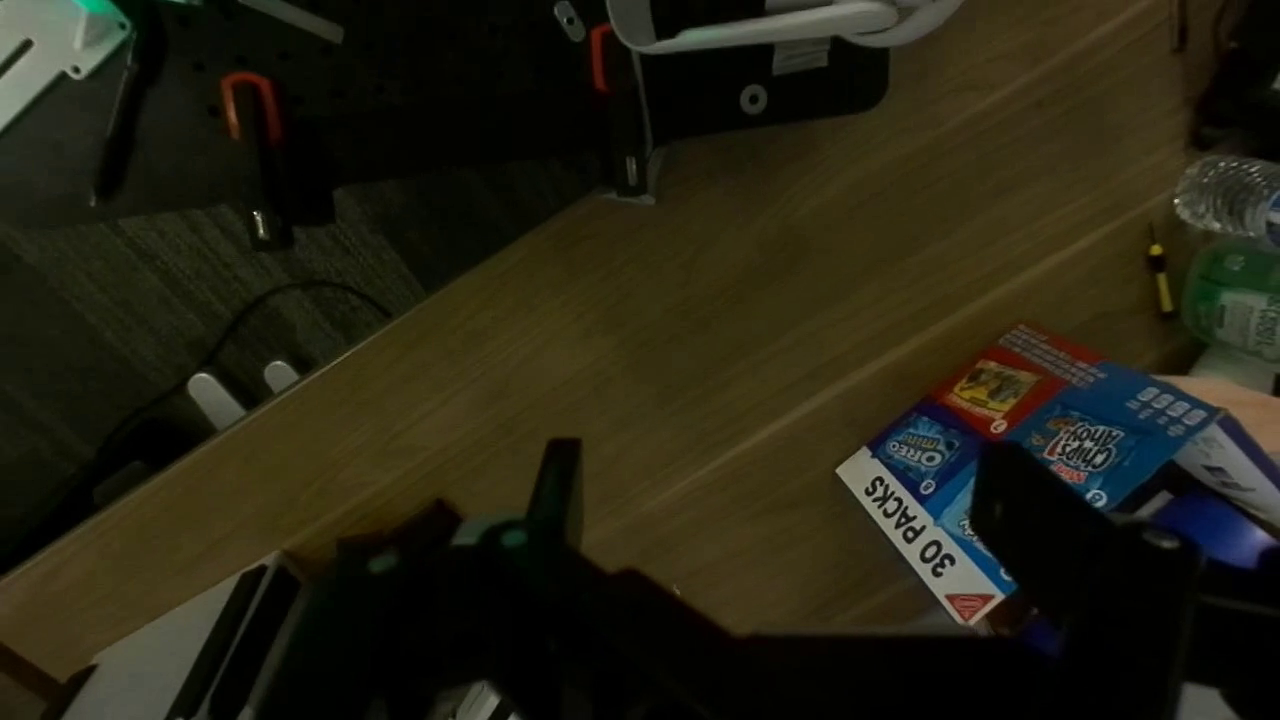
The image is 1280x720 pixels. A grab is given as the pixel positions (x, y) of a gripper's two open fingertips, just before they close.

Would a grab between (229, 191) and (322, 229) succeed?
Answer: Yes

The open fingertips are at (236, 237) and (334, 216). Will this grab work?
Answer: Yes

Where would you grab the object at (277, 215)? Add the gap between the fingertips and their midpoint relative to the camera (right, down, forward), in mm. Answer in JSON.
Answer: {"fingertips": [[219, 138], [309, 165]], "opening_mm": 55, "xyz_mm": [-245, -137, 475]}

